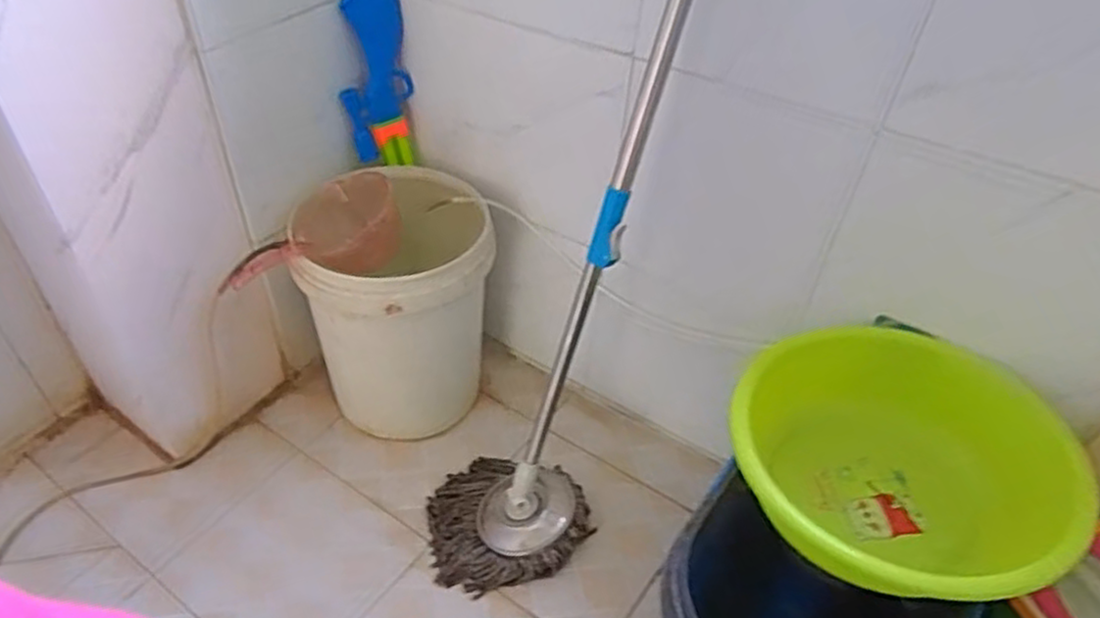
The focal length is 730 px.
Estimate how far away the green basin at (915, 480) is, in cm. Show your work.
Endpoints: (733, 458), (1090, 460)
True size ≈ 39.5 cm
Size in the image = sqrt((1090 - 733)^2 + (460 - 458)^2) = 357 px
Depth = focal length * true size / size in the image = 730 * 39.5 / 357 = 80.8 cm
